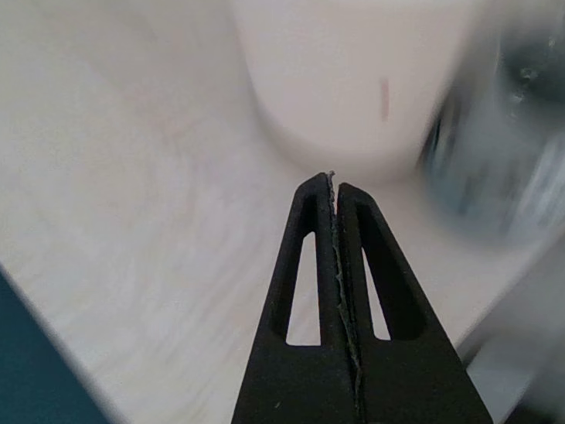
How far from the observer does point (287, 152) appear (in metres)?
0.492

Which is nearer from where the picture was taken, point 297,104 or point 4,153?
point 297,104

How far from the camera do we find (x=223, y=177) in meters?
0.485

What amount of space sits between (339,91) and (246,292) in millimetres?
195

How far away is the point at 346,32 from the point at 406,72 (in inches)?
2.08

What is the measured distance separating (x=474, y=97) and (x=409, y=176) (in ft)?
0.430

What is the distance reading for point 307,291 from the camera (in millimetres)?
413

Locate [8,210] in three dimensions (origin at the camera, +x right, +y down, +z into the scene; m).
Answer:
(-0.267, -0.001, 0.487)

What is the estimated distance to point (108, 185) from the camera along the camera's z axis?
492mm

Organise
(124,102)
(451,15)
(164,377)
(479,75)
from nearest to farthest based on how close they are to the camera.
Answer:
1. (451,15)
2. (479,75)
3. (164,377)
4. (124,102)

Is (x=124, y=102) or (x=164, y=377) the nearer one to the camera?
(x=164, y=377)

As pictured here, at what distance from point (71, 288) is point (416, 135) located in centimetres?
33.3

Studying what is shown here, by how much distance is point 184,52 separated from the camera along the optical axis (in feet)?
1.782

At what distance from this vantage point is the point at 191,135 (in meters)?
0.506

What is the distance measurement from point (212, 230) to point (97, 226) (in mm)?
112

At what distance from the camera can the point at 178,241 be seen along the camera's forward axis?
1.531 feet

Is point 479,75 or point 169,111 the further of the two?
point 169,111

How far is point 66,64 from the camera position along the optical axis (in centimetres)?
54.7

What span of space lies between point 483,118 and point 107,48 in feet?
1.324

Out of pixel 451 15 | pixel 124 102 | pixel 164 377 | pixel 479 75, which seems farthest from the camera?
pixel 124 102

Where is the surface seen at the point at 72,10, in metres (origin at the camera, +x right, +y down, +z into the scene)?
(-0.240, -0.230, 0.571)

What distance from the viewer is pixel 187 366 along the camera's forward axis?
432 mm

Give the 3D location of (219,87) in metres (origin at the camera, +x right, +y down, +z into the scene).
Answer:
(-0.065, -0.131, 0.525)
